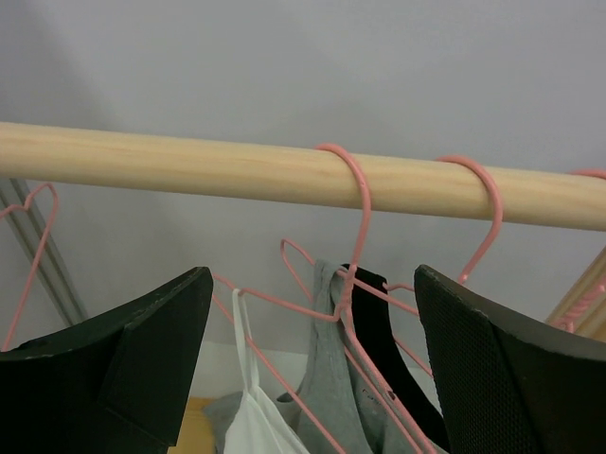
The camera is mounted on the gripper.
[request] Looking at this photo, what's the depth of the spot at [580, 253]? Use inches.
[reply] 20.0 in
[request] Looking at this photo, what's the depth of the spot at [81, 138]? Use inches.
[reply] 6.9 in
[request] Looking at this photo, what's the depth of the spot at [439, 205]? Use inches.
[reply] 7.1 in
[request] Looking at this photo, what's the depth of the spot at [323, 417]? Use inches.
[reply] 14.5 in
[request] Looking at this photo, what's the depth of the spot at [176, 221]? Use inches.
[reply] 21.4 in
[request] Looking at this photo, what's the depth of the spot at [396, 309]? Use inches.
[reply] 24.3 in
